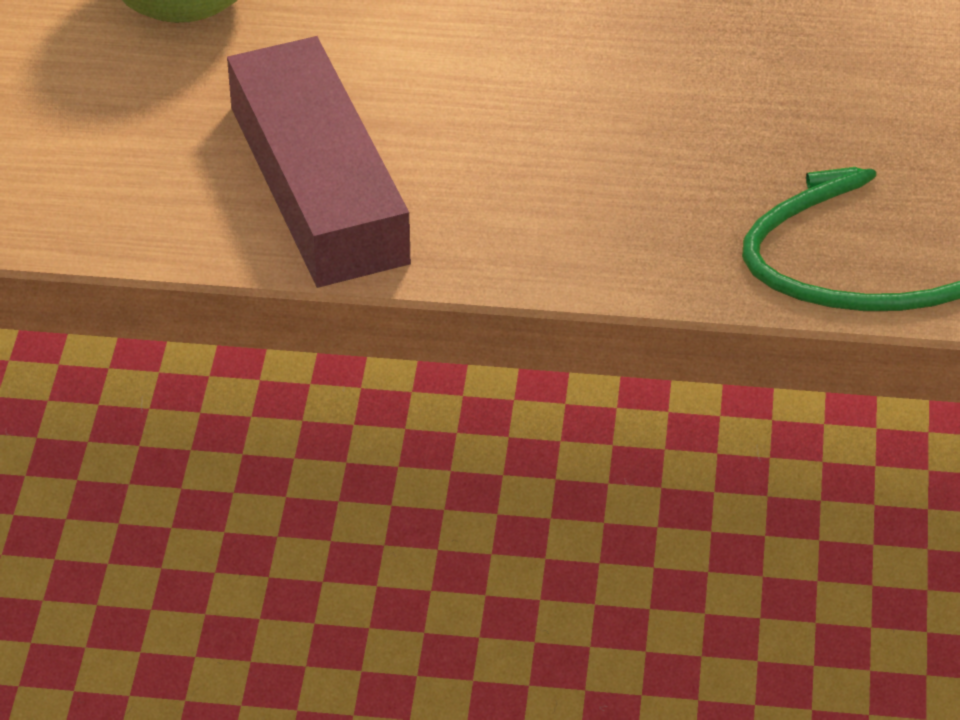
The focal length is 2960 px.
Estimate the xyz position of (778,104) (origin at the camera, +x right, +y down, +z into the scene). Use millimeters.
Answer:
(110, -94, 1089)

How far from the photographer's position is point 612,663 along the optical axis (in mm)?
1730

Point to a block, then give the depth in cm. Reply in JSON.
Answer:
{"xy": [319, 162], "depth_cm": 103.0}

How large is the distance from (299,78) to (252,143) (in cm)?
2.9

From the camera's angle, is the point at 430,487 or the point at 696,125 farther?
the point at 430,487

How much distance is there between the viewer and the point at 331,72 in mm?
1064

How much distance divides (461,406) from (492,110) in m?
0.801

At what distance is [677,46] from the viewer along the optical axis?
1.113 meters

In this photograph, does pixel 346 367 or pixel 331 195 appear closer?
pixel 331 195

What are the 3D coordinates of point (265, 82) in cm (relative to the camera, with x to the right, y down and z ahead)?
(-7.7, -9.9, 106.1)

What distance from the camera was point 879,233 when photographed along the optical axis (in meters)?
1.039

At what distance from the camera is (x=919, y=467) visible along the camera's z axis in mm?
1839

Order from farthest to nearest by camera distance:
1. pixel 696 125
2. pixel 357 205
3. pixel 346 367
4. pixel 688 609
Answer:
pixel 346 367, pixel 688 609, pixel 696 125, pixel 357 205

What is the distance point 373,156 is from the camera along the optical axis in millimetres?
1032

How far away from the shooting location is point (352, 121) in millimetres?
1045

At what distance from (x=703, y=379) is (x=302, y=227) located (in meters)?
0.148

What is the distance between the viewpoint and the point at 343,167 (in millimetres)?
1028

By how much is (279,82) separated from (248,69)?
0.045 ft
